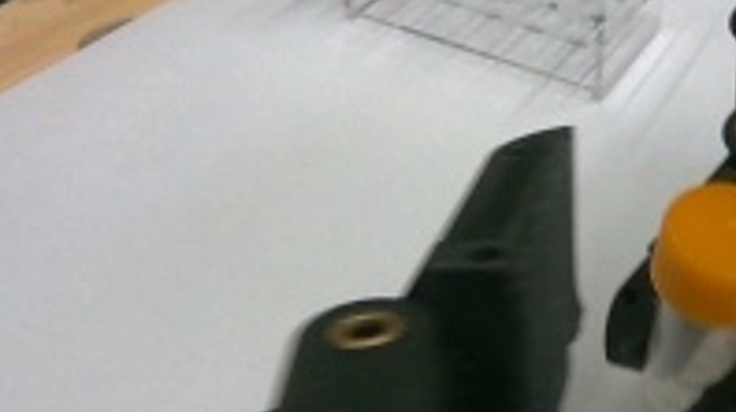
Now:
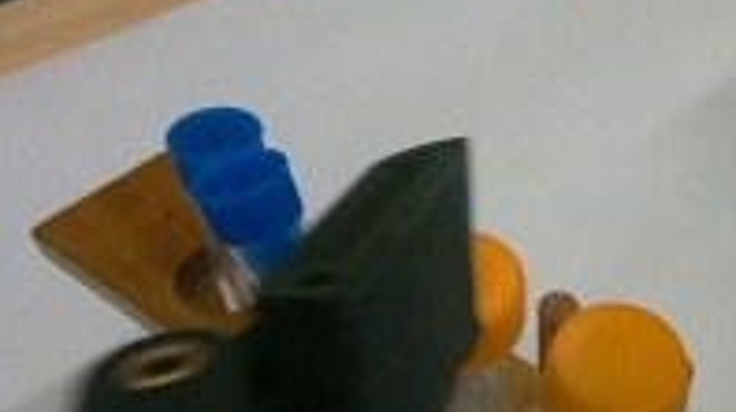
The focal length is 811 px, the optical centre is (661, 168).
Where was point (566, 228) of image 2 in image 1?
out of view
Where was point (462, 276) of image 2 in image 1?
on the gripper
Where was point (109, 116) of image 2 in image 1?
out of view
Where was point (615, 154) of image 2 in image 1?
out of view
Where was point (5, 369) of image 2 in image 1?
out of view
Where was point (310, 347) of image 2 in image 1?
on the gripper
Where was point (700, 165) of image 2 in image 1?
out of view
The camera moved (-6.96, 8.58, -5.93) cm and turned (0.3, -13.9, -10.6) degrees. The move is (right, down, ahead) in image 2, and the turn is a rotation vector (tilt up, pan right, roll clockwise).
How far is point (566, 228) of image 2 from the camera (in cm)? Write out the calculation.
Match in image 1: out of view, so can't triangulate
Estimated depth ≈ 30.4 cm
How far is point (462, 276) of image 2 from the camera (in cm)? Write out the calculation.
Match in image 1: it moves with the camera, so can't triangulate
Estimated depth ≈ 9.2 cm
